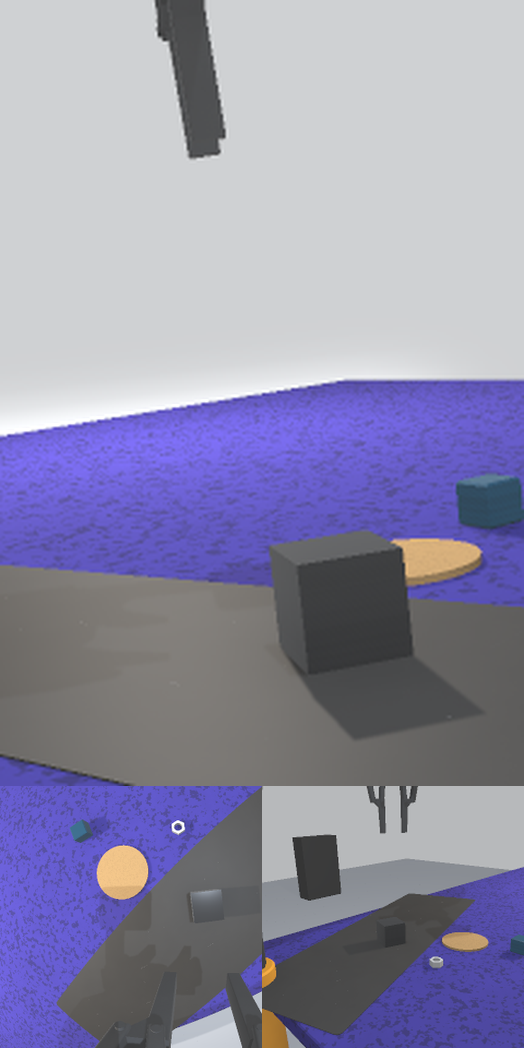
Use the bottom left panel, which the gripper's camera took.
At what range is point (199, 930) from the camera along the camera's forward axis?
31.5cm

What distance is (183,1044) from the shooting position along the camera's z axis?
1.154 meters

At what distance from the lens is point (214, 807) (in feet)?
0.913

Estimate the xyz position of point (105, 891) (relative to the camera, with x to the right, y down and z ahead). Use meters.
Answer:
(-0.043, -0.041, 0.340)

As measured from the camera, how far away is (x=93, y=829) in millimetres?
333

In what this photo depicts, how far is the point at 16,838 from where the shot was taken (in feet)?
1.242

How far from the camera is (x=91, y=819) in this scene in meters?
0.332

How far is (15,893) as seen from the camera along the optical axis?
0.396 meters

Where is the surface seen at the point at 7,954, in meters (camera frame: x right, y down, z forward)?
(-0.295, 0.081, 0.430)

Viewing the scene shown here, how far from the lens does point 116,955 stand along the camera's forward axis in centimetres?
35.7

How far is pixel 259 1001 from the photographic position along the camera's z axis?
38.76 inches
